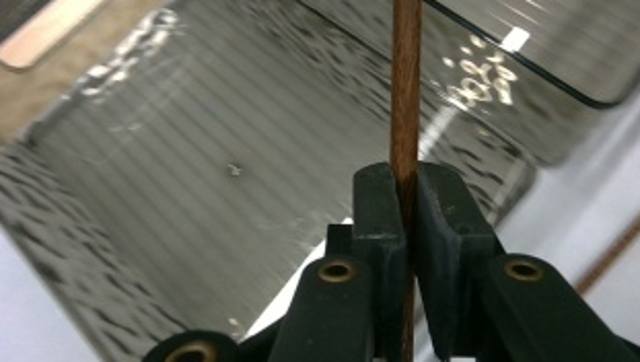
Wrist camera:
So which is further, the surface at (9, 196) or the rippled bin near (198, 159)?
I'd go with the rippled bin near (198, 159).
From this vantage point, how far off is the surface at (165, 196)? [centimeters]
26.5cm, roughly.
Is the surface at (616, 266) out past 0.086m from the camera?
yes
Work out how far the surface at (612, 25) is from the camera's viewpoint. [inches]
Around 9.3in.
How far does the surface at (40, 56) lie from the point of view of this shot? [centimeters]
Looks like 28.0cm.
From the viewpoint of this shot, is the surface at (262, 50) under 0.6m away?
yes
